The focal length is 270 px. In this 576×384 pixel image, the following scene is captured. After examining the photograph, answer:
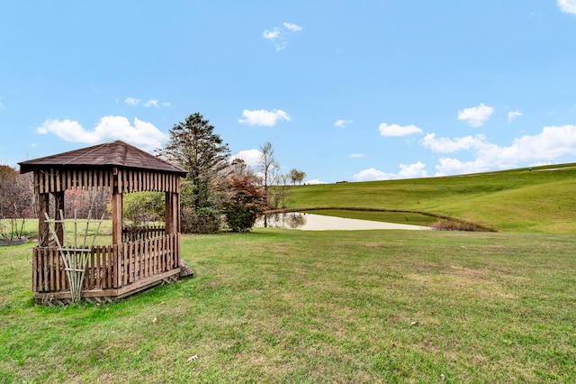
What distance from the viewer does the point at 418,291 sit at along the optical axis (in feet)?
19.7

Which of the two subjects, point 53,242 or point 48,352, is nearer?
point 48,352

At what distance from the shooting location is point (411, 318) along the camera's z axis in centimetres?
463

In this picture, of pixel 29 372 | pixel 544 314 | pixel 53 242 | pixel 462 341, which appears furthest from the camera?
pixel 53 242

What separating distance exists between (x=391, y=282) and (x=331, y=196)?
49.8m

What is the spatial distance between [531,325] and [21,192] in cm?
3058

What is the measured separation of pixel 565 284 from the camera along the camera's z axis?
651cm

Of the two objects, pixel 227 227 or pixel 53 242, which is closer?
pixel 53 242

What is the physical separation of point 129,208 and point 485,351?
17630 millimetres

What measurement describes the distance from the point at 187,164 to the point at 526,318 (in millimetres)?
18832

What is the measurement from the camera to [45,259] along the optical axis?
17.2 feet

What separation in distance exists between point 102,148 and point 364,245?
10.2m

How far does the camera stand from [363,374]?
3.18 meters

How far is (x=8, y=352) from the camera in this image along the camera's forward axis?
3635mm

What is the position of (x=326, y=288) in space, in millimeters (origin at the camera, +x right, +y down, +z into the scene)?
(872, 2186, 6219)

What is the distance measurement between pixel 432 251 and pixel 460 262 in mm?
1991

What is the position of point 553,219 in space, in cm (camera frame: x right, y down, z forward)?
(2361, 244, 2428)

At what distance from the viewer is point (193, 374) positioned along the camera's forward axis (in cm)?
318

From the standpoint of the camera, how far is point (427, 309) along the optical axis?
16.5 ft

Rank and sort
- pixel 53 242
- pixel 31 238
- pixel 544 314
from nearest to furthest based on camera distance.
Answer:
pixel 544 314
pixel 53 242
pixel 31 238

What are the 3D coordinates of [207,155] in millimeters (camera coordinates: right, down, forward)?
(-5918, -2678, 20031)

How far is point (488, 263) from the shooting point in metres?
8.69

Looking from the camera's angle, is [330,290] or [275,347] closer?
[275,347]
